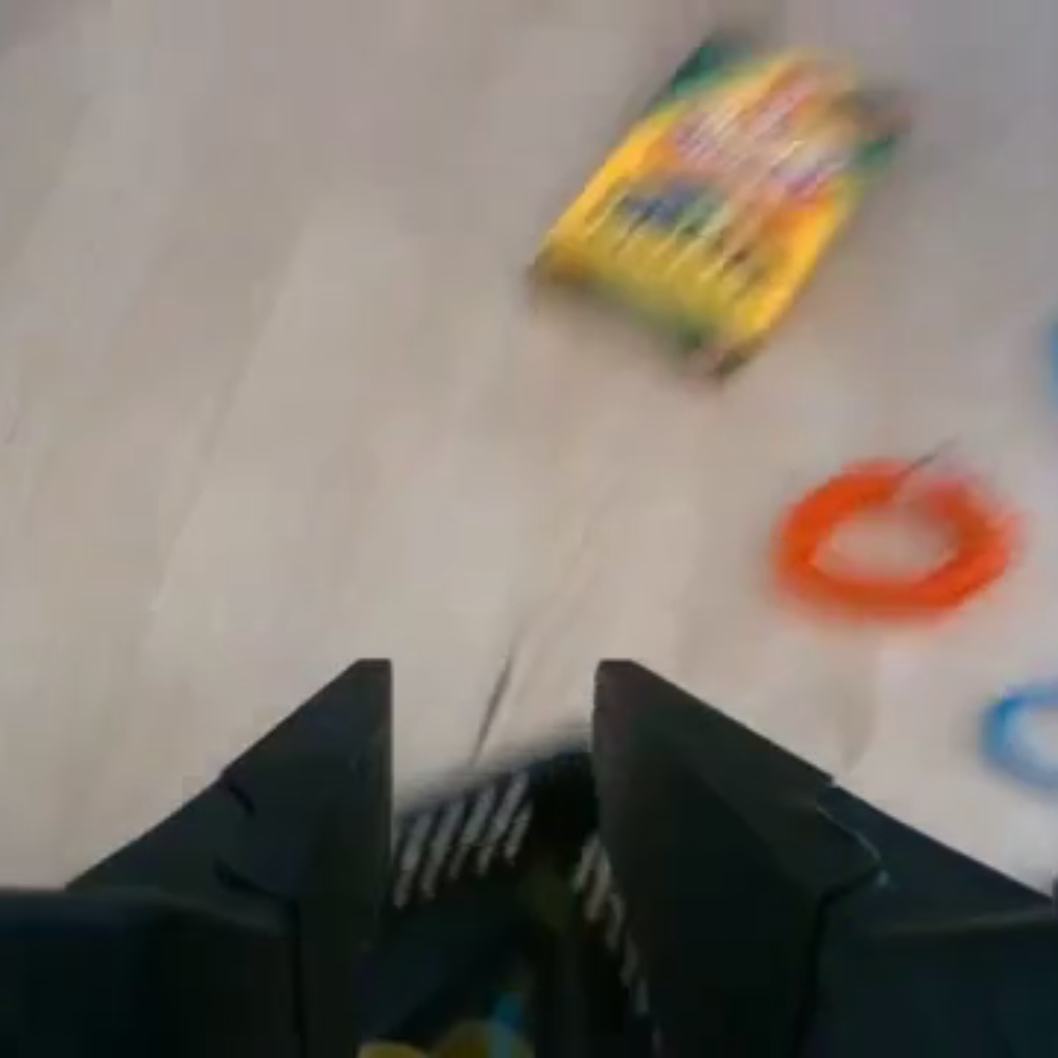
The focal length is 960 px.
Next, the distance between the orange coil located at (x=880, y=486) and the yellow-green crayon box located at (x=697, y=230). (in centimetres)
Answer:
approx. 9.3 centimetres
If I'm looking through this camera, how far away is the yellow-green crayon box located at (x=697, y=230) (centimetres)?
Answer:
approx. 28.5 centimetres
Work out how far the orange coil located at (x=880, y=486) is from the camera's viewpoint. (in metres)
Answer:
approx. 0.254 metres
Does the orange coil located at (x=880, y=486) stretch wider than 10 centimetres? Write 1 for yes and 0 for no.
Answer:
0
